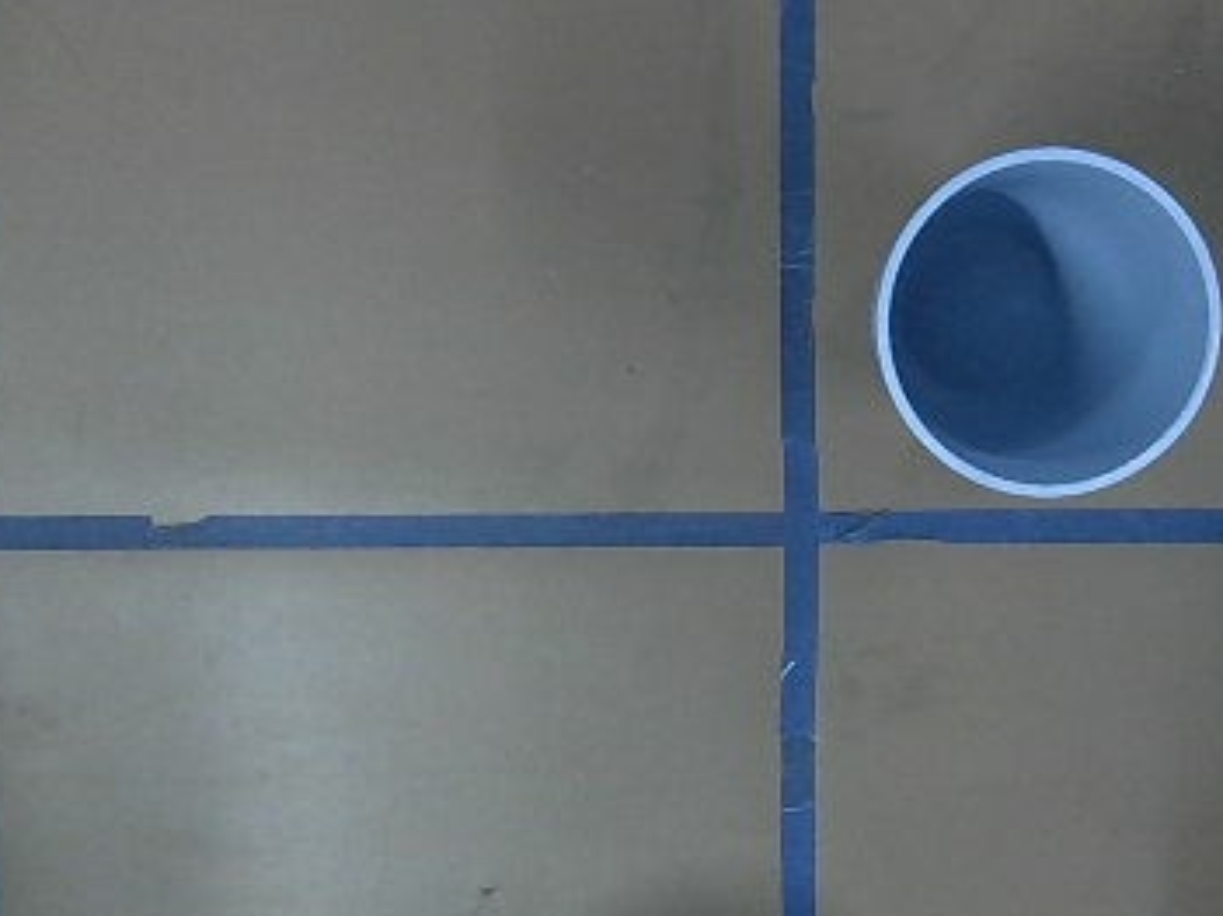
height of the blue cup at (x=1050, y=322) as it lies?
96 mm.
